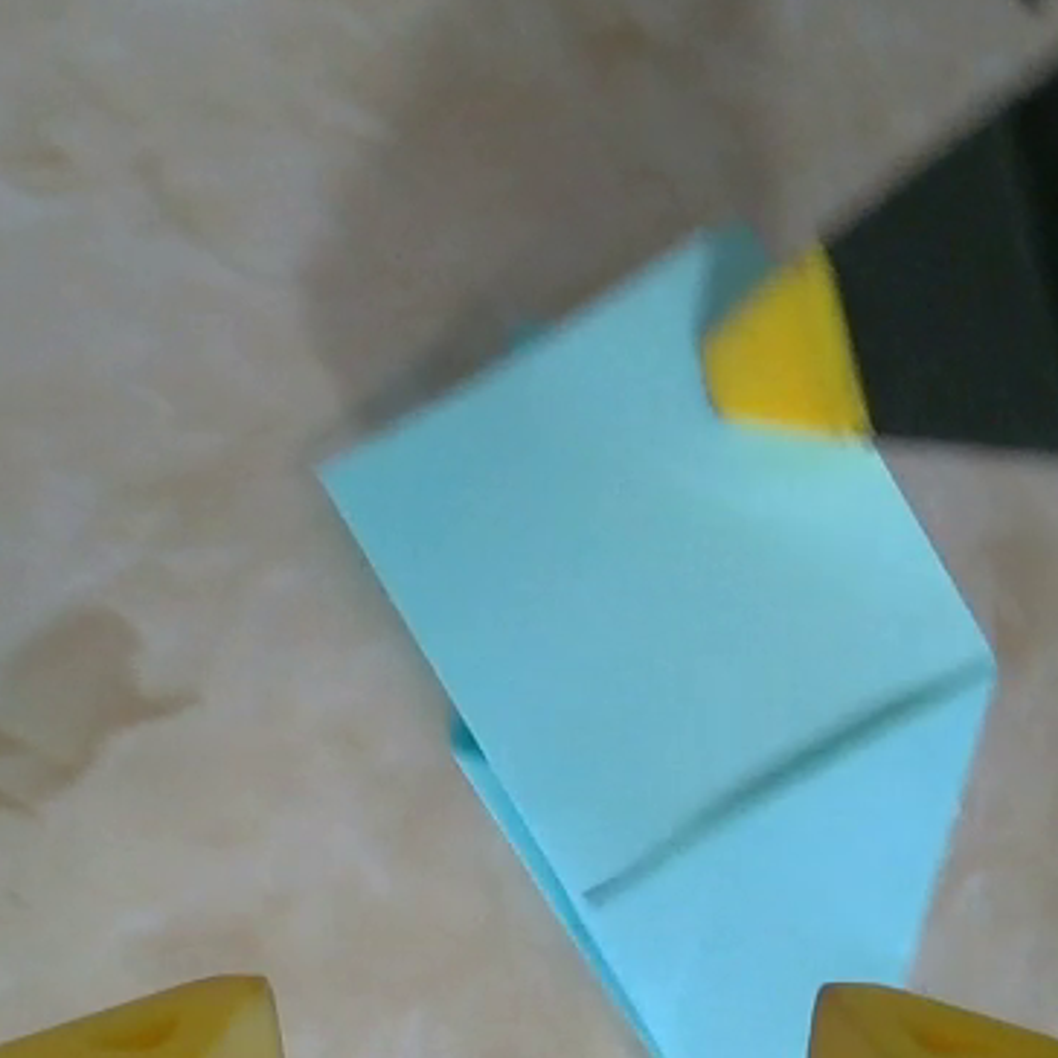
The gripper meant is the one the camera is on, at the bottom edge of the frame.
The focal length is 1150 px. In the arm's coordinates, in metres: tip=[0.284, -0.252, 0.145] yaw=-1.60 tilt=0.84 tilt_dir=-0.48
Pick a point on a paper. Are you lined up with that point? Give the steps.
Paper: pixel (713, 661)
Where the gripper would land if lowered straight down: (226, 983)
Offset right in the picture ≈ 0.080 m
Offset up in the picture ≈ 0.061 m
Picture right, in the arm's axes = (cos(yaw), sin(yaw)) = (cos(-1.60), sin(-1.60)) = (-0.029, -1.000)
Picture up, in the arm's axes = (-sin(yaw), cos(yaw)) = (1.000, -0.029)
Move = offset right × picture right + offset up × picture up = 0.080 × (-0.029, -1.000) + 0.061 × (1.000, -0.029) = (0.059, -0.082) m
New position = tip + move = (0.284, -0.252) + (0.059, -0.082) = (0.343, -0.334) m
Distance to move = √(0.059² + (-0.082)²) = 0.101 m
Lined up (within 0.02 m)? 0.101 ≥ 0.02, so no
